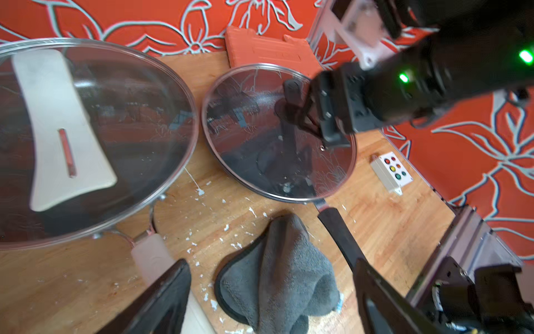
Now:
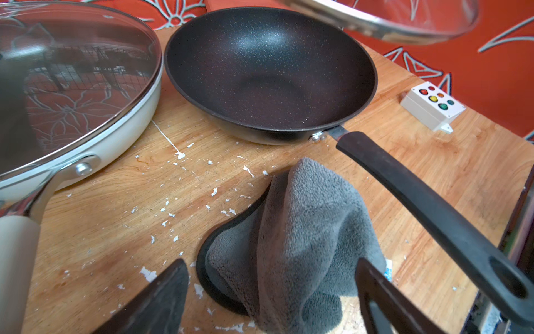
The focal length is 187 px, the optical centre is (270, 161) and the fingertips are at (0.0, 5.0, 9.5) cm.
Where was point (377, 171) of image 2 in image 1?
[339, 244]
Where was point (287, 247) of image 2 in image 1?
[286, 292]
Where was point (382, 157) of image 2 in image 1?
[344, 234]
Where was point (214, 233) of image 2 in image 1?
[228, 264]
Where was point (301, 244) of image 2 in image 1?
[295, 292]
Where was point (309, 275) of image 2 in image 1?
[297, 310]
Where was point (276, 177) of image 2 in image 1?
[274, 223]
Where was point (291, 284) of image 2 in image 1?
[286, 315]
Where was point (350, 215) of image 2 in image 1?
[324, 275]
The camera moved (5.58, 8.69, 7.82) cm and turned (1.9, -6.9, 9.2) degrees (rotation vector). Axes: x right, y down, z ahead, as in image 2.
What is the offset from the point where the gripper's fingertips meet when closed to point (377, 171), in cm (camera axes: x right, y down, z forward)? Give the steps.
Match in image 1: (339, 244)
Lens distortion: small, but non-square pixels can throw off triangulation
Depth by eye ≈ 16.9 cm
Right of the camera = (x − centre x) × depth / focal length = (377 − 270) × 16.9 / 187 = 9.7 cm
Down from the camera = (y − centre y) × depth / focal length = (171 − 161) × 16.9 / 187 = 0.9 cm
From the fingertips = (right, down, depth) − fingertips = (9.7, 0.9, 16.9) − (0.0, 5.0, 9.5) = (9.7, -4.1, 7.4) cm
Between the fingers? no
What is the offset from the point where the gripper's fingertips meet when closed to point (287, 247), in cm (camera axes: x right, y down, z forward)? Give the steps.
Match in image 1: (286, 292)
Lens distortion: small, but non-square pixels can throw off triangulation
Depth by eye ≈ 12.8 cm
Right of the camera ≈ 1.2 cm
Down from the camera ≈ 5.5 cm
From the fingertips = (right, down, depth) − fingertips = (1.2, 5.5, 12.8) − (0.0, 5.0, 9.5) = (1.2, 0.5, 3.3) cm
Between the fingers? no
